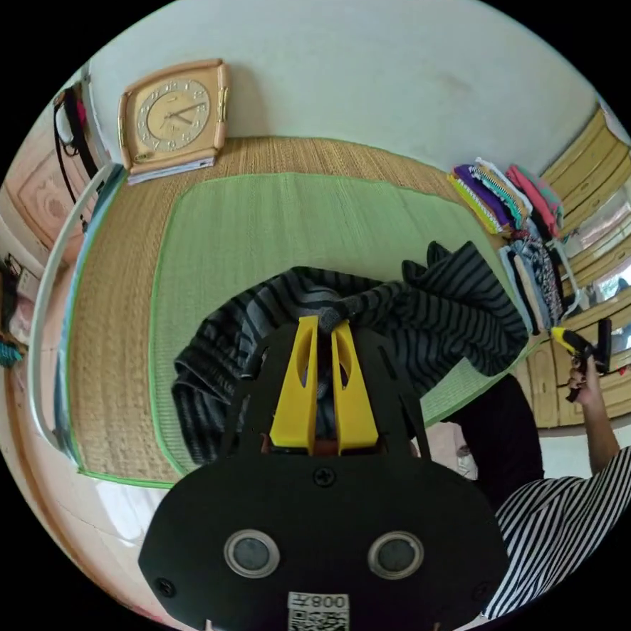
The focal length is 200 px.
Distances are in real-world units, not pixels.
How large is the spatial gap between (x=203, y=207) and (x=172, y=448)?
0.514 metres

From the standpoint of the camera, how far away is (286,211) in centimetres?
44.7

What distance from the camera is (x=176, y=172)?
43.7 cm

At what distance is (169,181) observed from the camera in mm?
425

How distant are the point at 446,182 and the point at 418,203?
429 mm

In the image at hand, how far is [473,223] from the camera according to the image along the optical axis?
664 mm

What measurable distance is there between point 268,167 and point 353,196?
0.892 feet

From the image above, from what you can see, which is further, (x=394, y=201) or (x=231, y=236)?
(x=394, y=201)

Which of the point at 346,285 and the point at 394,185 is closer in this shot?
the point at 346,285

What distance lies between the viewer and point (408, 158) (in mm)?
718

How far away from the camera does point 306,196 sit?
479mm

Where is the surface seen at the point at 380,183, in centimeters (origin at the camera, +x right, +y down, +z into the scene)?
(21.5, -45.1, 57.5)

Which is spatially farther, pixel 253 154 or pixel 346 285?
pixel 253 154

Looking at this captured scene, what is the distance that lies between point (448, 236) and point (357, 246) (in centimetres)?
38.3

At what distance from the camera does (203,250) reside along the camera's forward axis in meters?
0.373

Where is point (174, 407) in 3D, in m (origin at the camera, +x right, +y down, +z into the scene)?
(-0.236, 0.147, 0.263)

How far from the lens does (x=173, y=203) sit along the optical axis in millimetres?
401

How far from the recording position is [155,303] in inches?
12.44

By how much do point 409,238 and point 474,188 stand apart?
2.173 feet

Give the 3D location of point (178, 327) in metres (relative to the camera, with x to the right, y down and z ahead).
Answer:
(-0.247, 0.018, 0.312)

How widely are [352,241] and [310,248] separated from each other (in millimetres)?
107
